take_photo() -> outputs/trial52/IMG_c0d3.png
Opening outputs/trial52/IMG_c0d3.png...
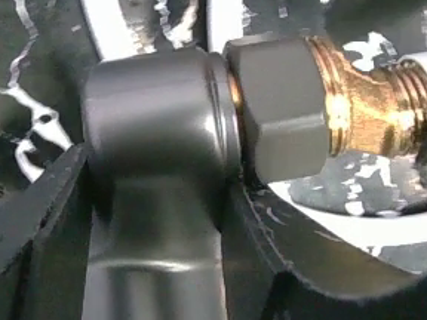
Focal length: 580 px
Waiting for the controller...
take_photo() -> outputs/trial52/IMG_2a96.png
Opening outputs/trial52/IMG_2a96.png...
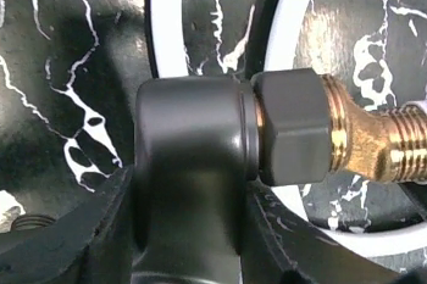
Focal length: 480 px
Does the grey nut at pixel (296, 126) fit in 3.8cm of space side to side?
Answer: yes
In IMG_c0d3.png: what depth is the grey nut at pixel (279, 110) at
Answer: about 10cm
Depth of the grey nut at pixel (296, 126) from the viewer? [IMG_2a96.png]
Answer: about 10cm
